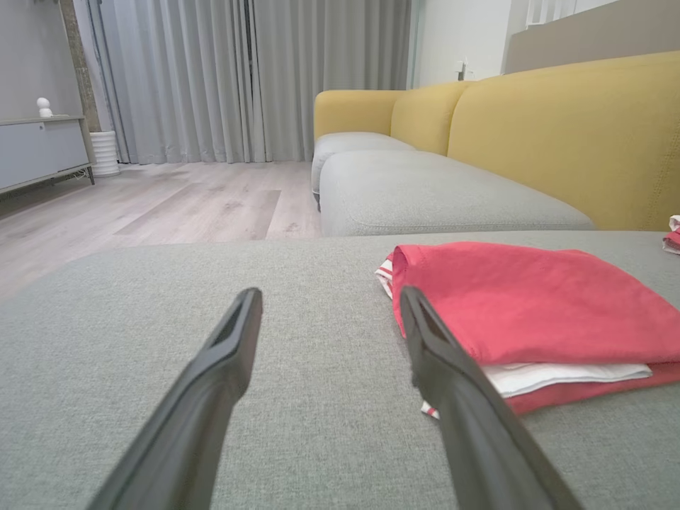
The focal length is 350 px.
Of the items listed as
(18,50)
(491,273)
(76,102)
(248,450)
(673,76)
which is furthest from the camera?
(76,102)

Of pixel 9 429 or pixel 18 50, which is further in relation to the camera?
pixel 18 50

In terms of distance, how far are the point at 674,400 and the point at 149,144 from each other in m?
4.14

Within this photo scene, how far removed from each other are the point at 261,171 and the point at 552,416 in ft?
10.41

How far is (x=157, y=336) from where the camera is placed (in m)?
0.27

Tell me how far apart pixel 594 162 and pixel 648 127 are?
0.13 metres

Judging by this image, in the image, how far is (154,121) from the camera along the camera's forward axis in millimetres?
3432

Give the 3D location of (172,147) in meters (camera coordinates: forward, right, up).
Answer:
(3.544, -1.734, 1.113)

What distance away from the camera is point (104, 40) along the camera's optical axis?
313.1cm

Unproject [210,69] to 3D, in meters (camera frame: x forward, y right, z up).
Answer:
(3.307, -1.245, 1.778)

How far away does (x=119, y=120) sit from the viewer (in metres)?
3.39

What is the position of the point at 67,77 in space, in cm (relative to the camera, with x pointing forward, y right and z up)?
(269.3, -220.3, 144.2)

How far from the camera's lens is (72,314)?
30.3 cm

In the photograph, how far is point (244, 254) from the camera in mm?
429

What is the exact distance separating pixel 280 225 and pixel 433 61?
198.1cm

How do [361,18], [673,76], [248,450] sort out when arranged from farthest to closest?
[361,18]
[673,76]
[248,450]

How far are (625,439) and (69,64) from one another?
12.461 feet

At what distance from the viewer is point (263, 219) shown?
1.79 meters

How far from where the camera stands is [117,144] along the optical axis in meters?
3.47

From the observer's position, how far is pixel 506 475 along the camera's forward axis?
0.05 meters

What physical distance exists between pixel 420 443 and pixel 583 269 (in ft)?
0.64

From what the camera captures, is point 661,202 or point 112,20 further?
point 112,20
